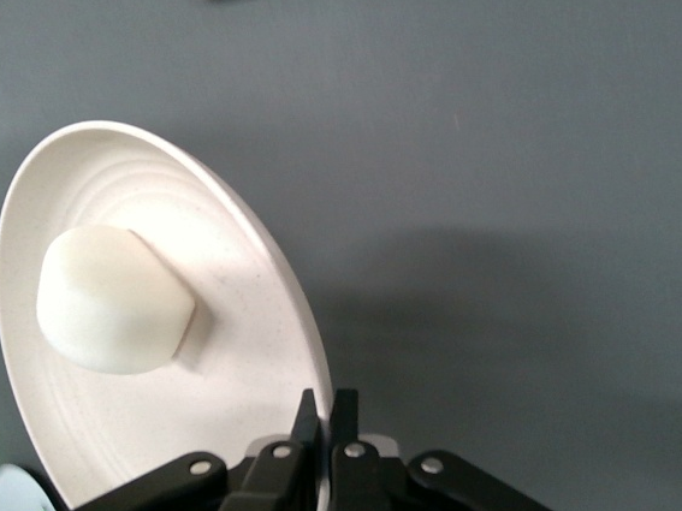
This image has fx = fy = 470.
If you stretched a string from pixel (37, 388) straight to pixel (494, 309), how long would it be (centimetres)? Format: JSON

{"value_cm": 26.9}

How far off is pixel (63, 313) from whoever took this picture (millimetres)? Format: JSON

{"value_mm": 159}

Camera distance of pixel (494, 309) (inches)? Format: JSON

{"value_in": 12.4}

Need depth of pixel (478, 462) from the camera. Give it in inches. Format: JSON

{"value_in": 13.3}

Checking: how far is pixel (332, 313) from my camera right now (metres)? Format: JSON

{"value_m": 0.367}

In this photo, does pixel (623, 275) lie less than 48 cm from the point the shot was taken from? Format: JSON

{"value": true}

